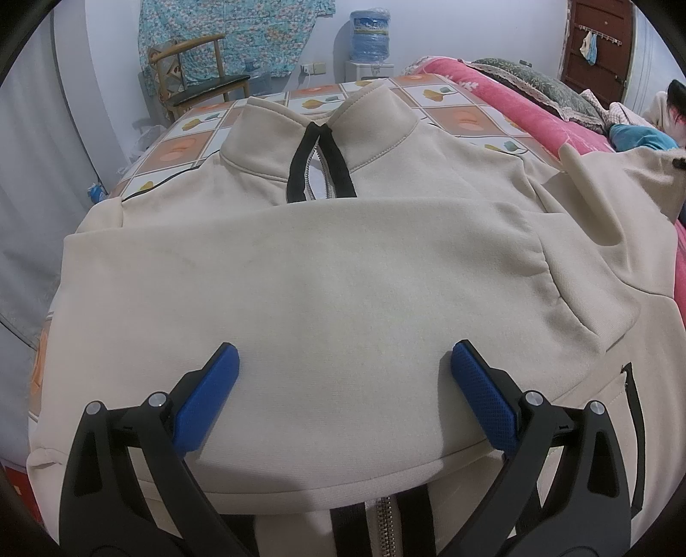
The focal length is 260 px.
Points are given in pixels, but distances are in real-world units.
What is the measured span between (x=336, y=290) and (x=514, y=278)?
10.3 cm

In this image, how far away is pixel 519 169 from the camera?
202 mm

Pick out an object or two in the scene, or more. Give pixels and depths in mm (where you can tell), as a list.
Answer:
- wooden chair [193, 81]: 1175 mm
- water dispenser [368, 43]
- cream zip-up jacket [343, 266]: 139 mm
- checked floral cloth [193, 142]: 281 mm

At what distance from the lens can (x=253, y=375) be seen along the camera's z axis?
106mm

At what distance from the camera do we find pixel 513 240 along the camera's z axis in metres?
0.134

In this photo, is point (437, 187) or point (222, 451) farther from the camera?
point (437, 187)

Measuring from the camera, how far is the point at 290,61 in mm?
1312

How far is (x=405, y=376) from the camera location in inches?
4.07

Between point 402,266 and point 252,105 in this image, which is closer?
point 402,266

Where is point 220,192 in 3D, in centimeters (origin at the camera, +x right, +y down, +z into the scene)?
(-10.0, -6.5, 18.7)

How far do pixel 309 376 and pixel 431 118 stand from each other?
350 mm

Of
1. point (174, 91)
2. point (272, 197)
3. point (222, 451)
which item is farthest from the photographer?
point (174, 91)

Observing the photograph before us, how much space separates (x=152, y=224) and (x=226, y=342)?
13.9 centimetres

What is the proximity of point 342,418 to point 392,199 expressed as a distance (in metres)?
0.124

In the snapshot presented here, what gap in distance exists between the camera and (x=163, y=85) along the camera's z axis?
990 millimetres

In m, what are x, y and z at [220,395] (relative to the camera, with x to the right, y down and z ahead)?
(-0.049, 0.047, 0.086)

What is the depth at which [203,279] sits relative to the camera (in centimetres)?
13.8

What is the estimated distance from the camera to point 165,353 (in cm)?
11.0
